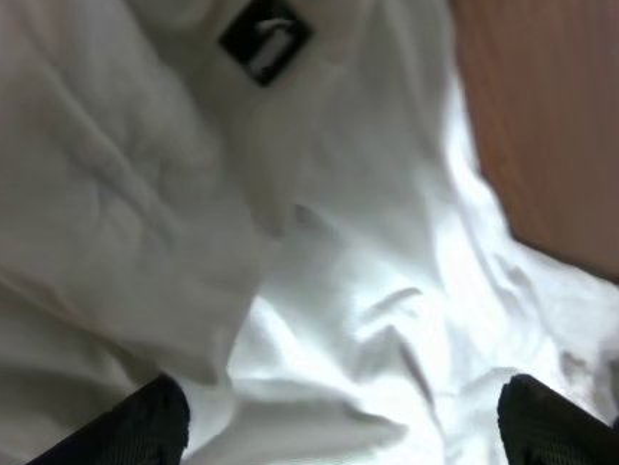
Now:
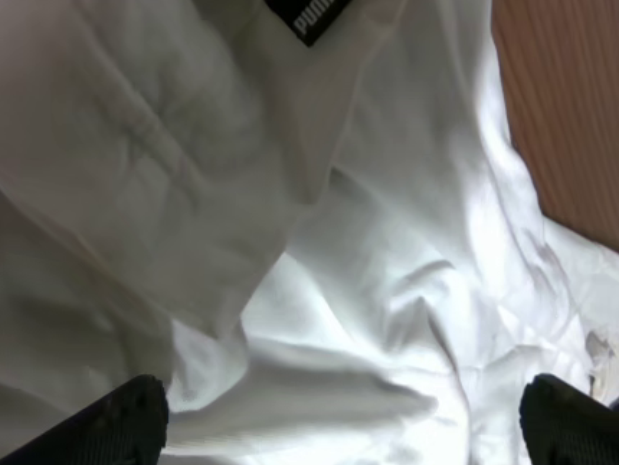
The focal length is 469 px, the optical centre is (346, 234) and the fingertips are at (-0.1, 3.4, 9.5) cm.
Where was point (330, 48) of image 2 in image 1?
[285, 87]
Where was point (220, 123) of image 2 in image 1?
[186, 158]
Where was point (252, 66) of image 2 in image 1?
[210, 106]
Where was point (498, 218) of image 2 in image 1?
[467, 244]
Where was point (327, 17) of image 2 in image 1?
[280, 59]
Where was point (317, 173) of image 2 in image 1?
[281, 208]
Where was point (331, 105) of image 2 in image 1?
[287, 144]
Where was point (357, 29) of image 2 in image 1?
[311, 69]
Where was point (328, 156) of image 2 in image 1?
[289, 192]
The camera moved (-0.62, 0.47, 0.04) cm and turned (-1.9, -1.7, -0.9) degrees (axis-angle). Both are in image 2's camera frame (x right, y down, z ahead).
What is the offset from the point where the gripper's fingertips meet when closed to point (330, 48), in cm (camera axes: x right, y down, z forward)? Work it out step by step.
Same point in image 1: (285, 87)
Lens distortion: small
Without the rotation = (285, 87) rotated by (1.9, 1.7, 0.9) degrees = (301, 69)
Parallax in x = 301 - 330 = -29 px
Pixels from centre = 301 - 346 = -45 px
Depth = (focal length * move right - pixels from centre * move ahead) / parallax = (469 * (-0.62) - (-45) * 0.04) / (-29) = (-290.78 - (-1.8)) / (-29) = -288.98 / (-29) = 10.0 cm
Right of the camera = (x - centre x) * depth / focal length = (330 - 346) * 10.0 / 469 = -0.3 cm
Down from the camera = (y - centre y) * depth / focal length = (48 - 234) * 10.0 / 469 = -4.0 cm
From the fingertips = (right, down, depth) - fingertips = (-0.3, -4.0, 10.0) - (-0.1, 3.4, 9.5) = (-0.2, -7.4, 0.5) cm
Would closing now pinch that exact spot? no
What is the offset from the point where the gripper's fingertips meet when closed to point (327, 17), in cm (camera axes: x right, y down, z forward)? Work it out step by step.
Same point in image 1: (280, 59)
Lens distortion: small
Without the rotation = (280, 59) rotated by (1.9, 1.7, 0.9) degrees = (296, 41)
Parallax in x = 296 - 327 = -31 px
Pixels from centre = 296 - 346 = -50 px
Depth = (focal length * move right - pixels from centre * move ahead) / parallax = (469 * (-0.62) - (-50) * 0.04) / (-31) = (-290.78 - (-2)) / (-31) = -288.78 / (-31) = 9.3 cm
Right of the camera = (x - centre x) * depth / focal length = (327 - 346) * 9.3 / 469 = -0.4 cm
Down from the camera = (y - centre y) * depth / focal length = (17 - 234) * 9.3 / 469 = -4.3 cm
From the fingertips = (right, down, depth) - fingertips = (-0.4, -4.3, 9.3) - (-0.1, 3.4, 9.5) = (-0.3, -7.7, -0.2) cm
Would closing now pinch that exact spot? no
